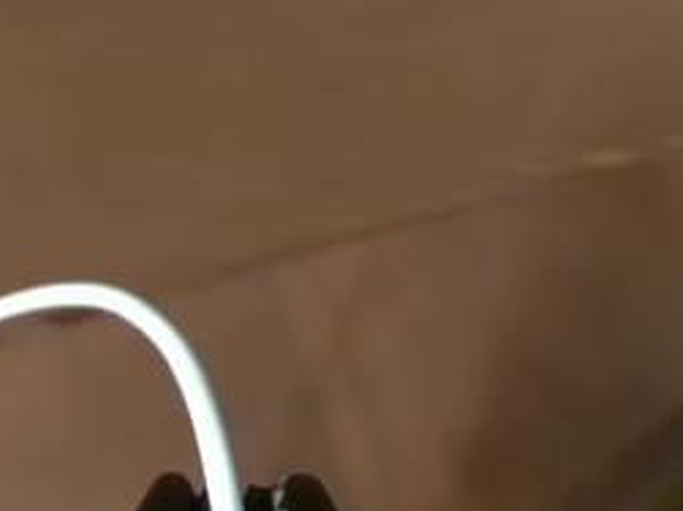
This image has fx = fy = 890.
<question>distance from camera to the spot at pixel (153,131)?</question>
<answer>Approx. 30.1 cm.</answer>
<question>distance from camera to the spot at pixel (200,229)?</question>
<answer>Approx. 37.8 cm.</answer>
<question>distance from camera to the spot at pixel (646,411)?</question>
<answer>Approx. 42.8 cm.</answer>
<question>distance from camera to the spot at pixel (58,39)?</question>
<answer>Approx. 24.2 cm.</answer>
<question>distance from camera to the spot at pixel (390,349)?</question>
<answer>Approx. 42.0 cm.</answer>
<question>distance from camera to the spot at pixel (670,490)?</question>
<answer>Approx. 41.2 cm.</answer>
